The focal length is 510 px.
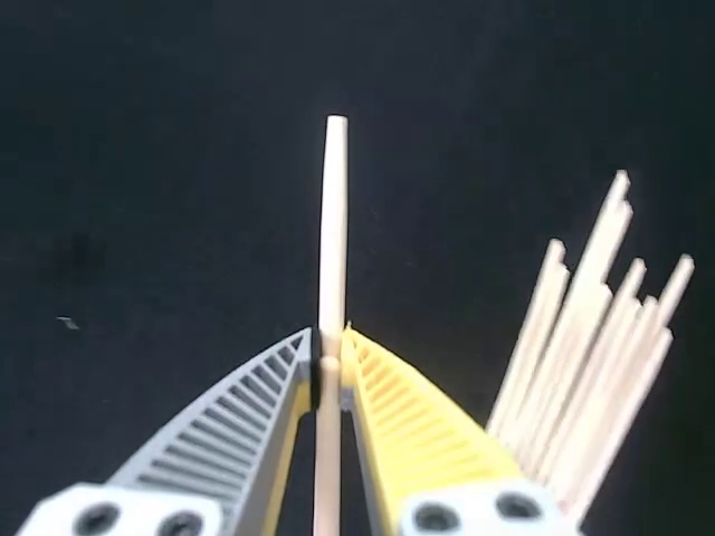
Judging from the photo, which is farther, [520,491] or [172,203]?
[172,203]

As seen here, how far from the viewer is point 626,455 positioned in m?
0.229

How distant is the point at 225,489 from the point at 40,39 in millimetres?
286

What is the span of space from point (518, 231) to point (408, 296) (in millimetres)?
61

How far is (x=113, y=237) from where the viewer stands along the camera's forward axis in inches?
10.22

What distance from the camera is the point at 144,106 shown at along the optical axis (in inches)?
10.41

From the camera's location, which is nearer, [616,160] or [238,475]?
[238,475]

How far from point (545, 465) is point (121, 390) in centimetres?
20.4

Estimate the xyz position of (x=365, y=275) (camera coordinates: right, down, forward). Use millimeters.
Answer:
(10, 7, 247)

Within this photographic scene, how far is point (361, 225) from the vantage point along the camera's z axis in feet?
0.818

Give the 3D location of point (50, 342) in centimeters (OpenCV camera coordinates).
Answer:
(-14.9, 4.1, 25.7)

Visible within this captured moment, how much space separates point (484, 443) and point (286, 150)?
0.640ft

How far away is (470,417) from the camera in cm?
23.7

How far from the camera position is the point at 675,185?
238 mm

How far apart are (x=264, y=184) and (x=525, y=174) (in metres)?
0.128

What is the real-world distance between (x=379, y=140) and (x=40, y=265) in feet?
0.604

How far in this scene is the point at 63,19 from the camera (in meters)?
0.272

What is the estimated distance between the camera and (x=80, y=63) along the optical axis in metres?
0.270

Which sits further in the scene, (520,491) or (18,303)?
(18,303)

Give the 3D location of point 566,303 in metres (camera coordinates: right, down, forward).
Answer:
(0.103, 0.019, 0.238)

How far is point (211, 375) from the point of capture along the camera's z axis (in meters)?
0.249
